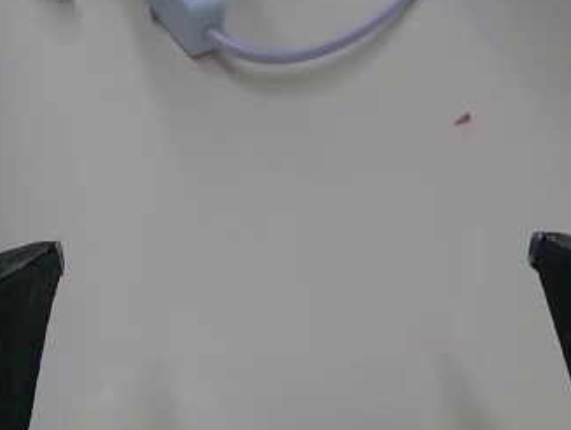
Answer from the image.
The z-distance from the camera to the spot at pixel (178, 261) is 20.8 cm.
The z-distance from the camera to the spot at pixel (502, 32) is 26.2 cm.
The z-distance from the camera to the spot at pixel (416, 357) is 20.0 cm.
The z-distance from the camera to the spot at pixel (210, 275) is 20.6 cm.
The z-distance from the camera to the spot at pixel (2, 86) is 23.1 cm.
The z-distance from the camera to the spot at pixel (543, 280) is 10.4 cm.
